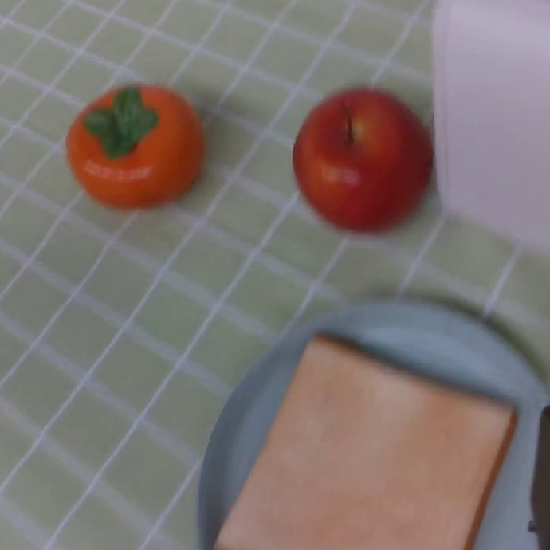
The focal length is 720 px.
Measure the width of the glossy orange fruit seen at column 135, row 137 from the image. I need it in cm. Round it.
~9 centimeters
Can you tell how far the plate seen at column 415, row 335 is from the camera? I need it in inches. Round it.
~16 inches
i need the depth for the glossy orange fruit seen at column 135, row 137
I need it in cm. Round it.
~47 centimeters
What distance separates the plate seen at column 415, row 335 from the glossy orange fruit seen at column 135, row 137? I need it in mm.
~220 millimeters
